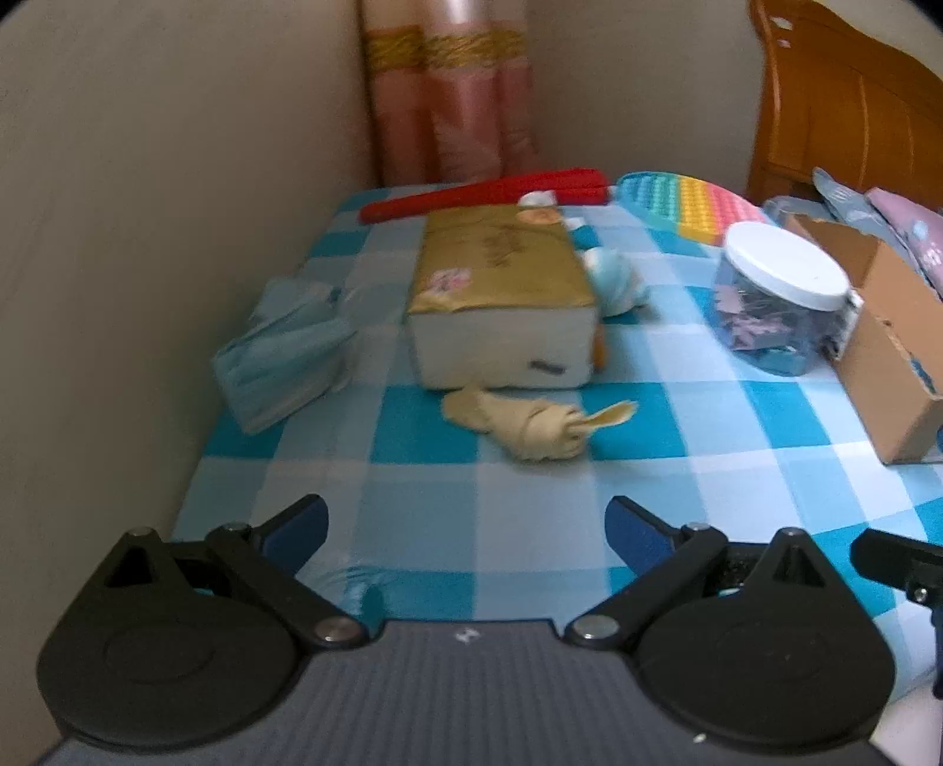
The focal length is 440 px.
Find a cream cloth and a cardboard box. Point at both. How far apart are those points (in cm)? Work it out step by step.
Cream cloth: pixel (535, 429), depth ≈ 20.0 cm
Cardboard box: pixel (502, 301), depth ≈ 21.1 cm
Difference across the image ≈ 6.3 cm
Depth difference = 21.1 - 20.0 = 1.1 cm
Distance = √(difference across the image² + depth difference²) = √(6.3² + 1.1²) = 6.4 cm
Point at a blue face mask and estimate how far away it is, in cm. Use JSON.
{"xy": [289, 357], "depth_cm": 22.3}
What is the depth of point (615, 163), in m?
1.060
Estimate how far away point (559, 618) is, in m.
0.160
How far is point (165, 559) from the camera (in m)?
0.069
